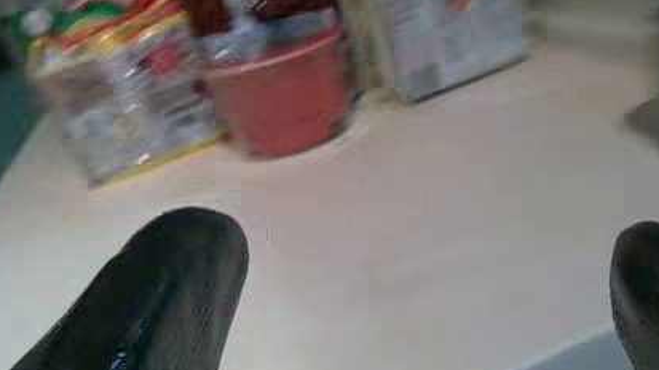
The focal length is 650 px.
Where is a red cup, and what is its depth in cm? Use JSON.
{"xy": [281, 102], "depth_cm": 50.2}
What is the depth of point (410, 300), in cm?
30.1
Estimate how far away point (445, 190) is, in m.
0.400
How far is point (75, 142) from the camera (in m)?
0.554
